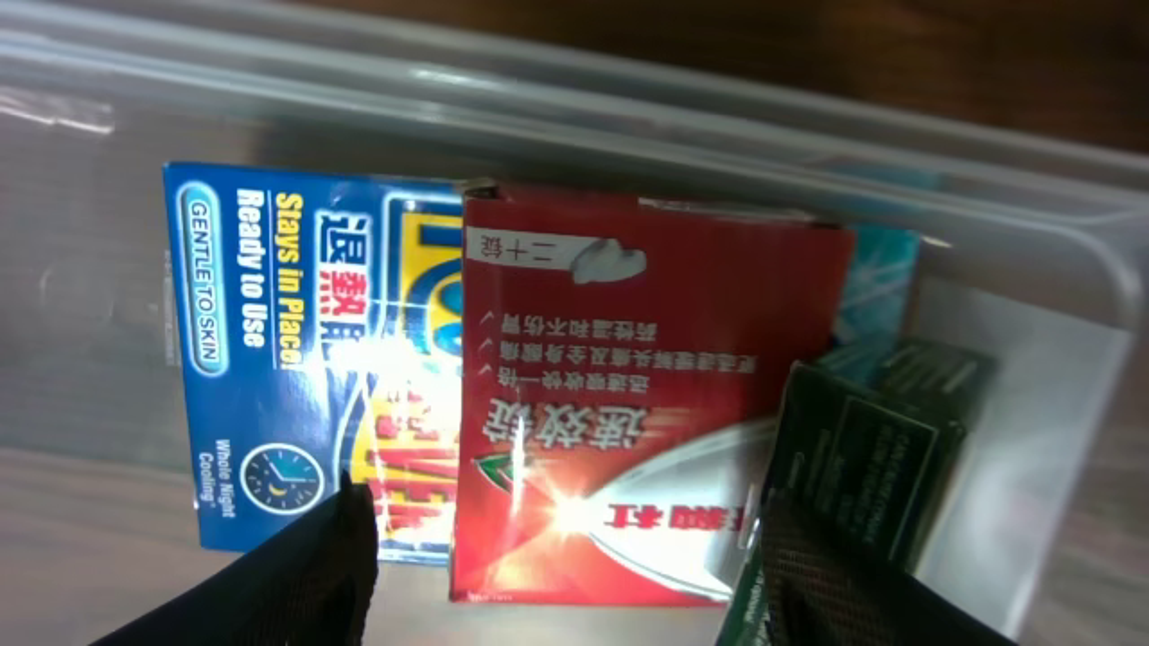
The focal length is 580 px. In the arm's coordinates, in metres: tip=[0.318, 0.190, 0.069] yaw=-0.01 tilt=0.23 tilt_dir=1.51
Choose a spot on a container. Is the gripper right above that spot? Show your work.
Container: pixel (146, 83)
Spot straight below the gripper: (567, 382)
Error right in the picture ≈ -0.115 m
Error up in the picture ≈ 0.085 m
Picture right, in the arm's axes = (cos(yaw), sin(yaw)) = (cos(-0.01), sin(-0.01)) = (1.000, -0.010)
Picture up, in the arm's axes = (-sin(yaw), cos(yaw)) = (0.010, 1.000)
Move = error right × picture right + error up × picture up = -0.115 × (1.000, -0.010) + 0.085 × (0.010, 1.000) = (-0.114, 0.086) m
Target = tip + move = (0.318, 0.190) + (-0.114, 0.086) = (0.204, 0.276) m
Length of the move = √((-0.114)² + 0.086²) = 0.143 m
Lined up (within 0.02 m)? 0.143 ≥ 0.02, so no
